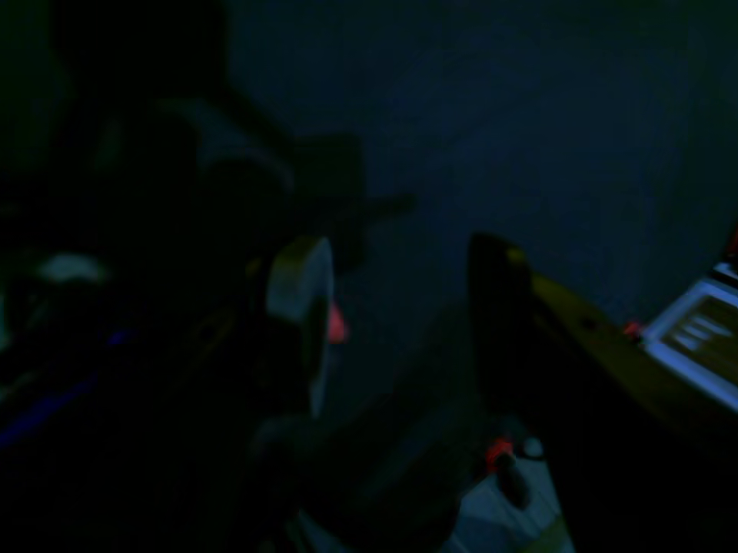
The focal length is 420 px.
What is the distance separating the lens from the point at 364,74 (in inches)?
6.53

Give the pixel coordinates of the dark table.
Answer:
(554, 115)

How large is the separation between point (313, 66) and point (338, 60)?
0.010 m

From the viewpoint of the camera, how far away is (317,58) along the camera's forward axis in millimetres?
154

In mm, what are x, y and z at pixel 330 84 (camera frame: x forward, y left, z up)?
(162, 14, 73)

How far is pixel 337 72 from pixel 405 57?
0.031 meters

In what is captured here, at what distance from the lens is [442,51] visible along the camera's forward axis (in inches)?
6.99

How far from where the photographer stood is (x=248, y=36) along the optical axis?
0.140 meters

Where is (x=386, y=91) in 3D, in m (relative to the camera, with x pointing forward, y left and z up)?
(0.174, -0.007, 0.076)

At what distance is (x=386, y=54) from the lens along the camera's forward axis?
16.6cm

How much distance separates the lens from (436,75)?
0.597ft

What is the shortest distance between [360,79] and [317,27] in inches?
0.97

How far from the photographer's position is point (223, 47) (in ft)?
0.452

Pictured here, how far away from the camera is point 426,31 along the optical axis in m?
0.170
